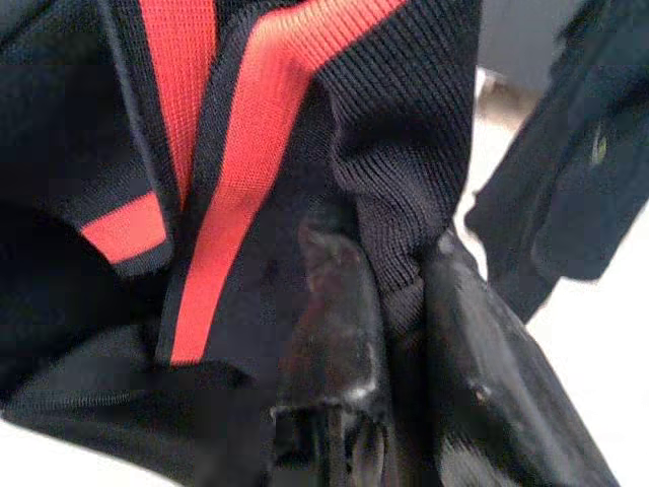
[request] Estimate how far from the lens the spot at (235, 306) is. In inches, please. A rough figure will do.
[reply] Maybe 5in.
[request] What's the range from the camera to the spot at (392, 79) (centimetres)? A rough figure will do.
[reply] Maybe 6cm.
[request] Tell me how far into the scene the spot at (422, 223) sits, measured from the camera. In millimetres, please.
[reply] Maybe 71mm.
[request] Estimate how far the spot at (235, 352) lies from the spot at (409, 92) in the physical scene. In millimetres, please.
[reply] Just about 115mm.
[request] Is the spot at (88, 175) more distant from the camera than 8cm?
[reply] Yes
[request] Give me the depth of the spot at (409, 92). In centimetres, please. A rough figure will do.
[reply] The camera is 7cm from the spot at (409, 92).
